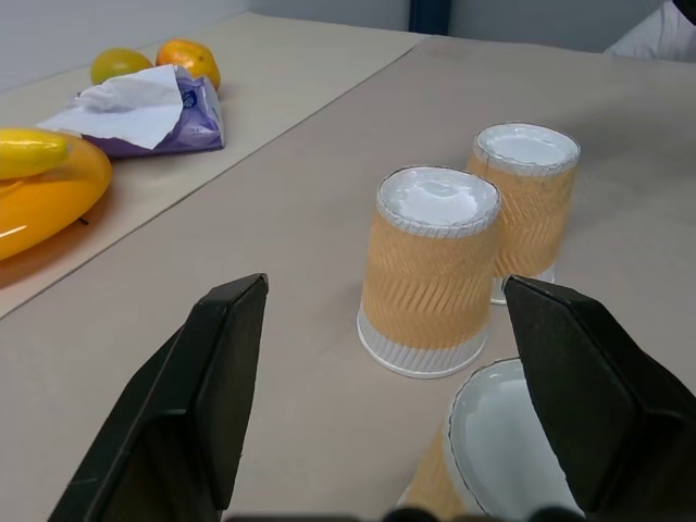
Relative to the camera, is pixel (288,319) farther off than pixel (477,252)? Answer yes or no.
Yes
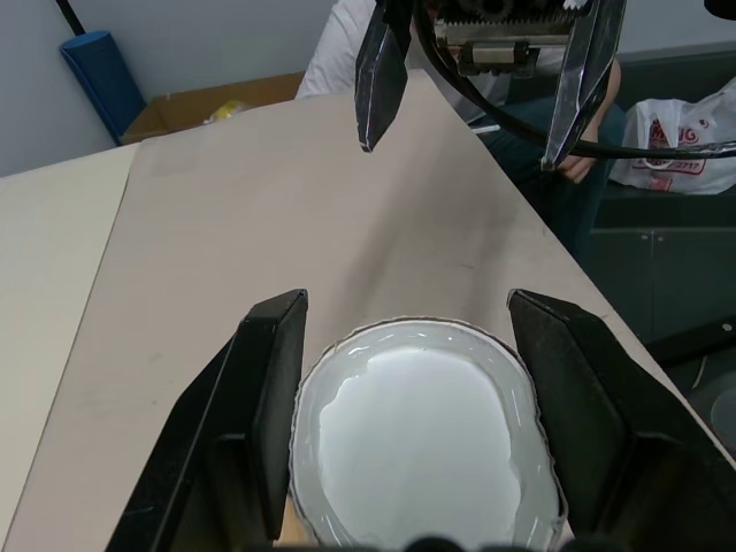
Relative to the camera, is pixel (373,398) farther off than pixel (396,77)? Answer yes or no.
No
